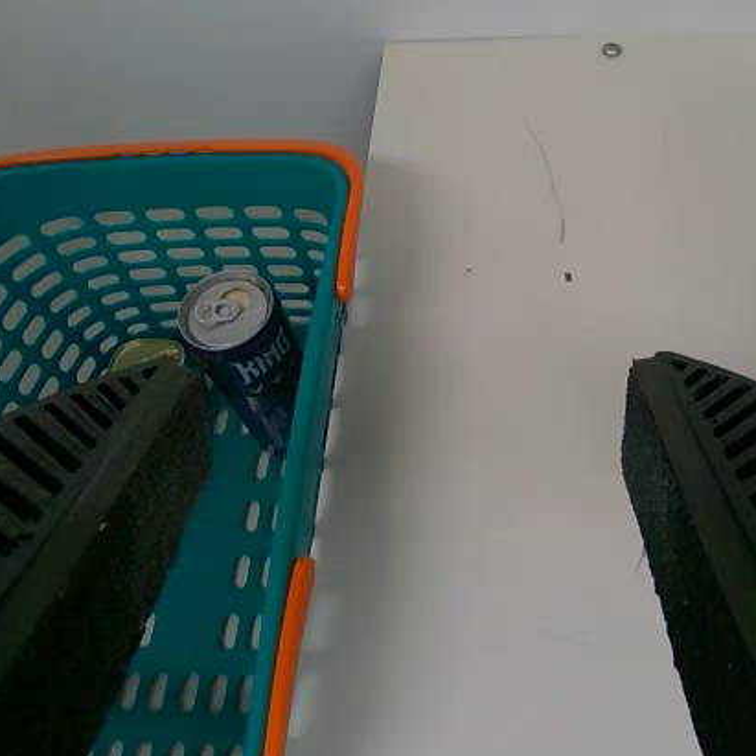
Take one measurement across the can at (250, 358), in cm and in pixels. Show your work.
Actual span ≈ 5.4 cm
Endpoints: (215, 385), (289, 330)
Span in pixels = √((289 - 215)² + (385 - 330)²) = 92 px
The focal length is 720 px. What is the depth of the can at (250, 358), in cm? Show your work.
Distance = focal length × actual span / span in pixels = 720 × 5.4 / 92 = 42.3 cm
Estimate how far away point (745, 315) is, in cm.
39.6
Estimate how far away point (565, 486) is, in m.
0.35
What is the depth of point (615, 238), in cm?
43.1
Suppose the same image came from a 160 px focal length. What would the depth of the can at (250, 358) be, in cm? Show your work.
Distance = focal length × actual span / span in pixels = 160 × 5.4 / 92 = 9.4 cm
